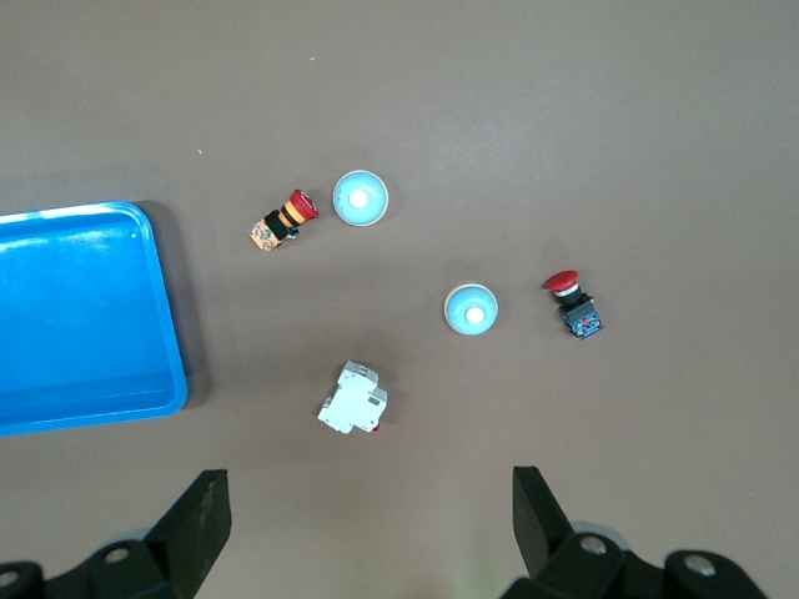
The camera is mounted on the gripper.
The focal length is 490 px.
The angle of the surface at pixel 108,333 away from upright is 89 degrees.
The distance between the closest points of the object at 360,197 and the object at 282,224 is 1.8cm.
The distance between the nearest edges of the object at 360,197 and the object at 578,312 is 20.8cm.
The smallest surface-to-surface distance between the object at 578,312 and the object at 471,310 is 6.4cm.
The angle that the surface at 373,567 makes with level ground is 0 degrees.
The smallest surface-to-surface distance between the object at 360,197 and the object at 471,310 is 12.4cm.
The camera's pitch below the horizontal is 78 degrees.
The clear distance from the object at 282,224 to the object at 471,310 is 17.9cm.
